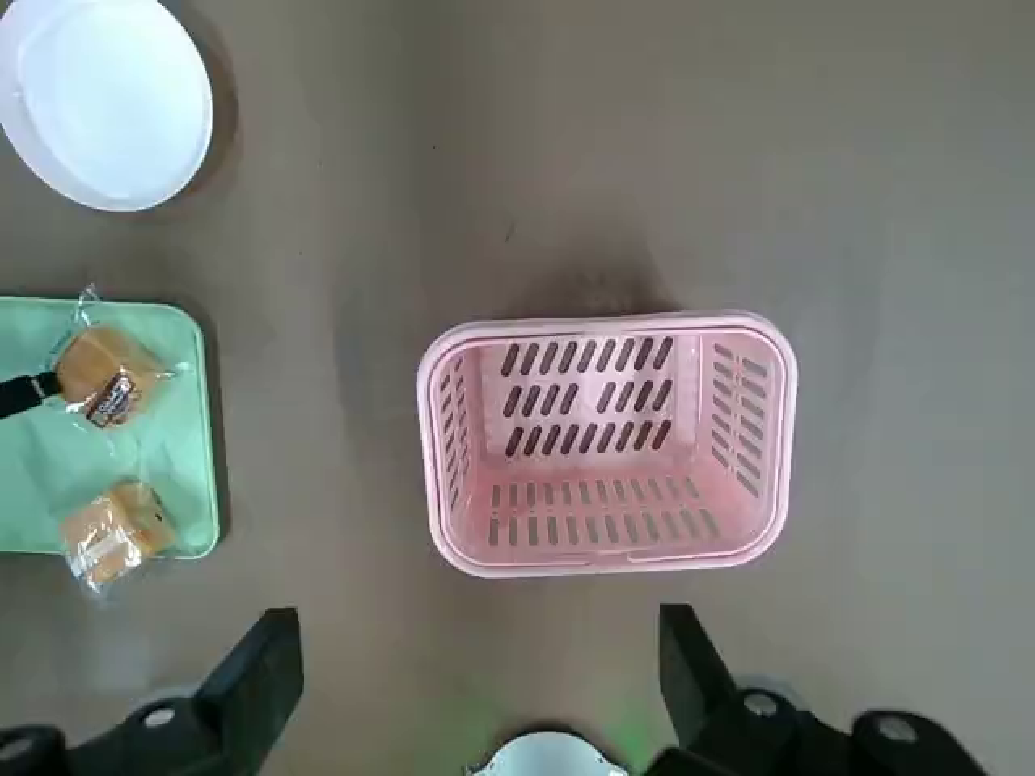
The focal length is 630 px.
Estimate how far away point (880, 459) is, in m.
0.620
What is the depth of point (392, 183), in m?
0.558
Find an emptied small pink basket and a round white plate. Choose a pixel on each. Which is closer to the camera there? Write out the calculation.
Emptied small pink basket: at (599, 445), depth ≈ 62.1 cm
Round white plate: at (105, 89), depth ≈ 53.8 cm
Depths: 53.8 < 62.1
Answer: round white plate
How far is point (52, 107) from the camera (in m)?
0.542
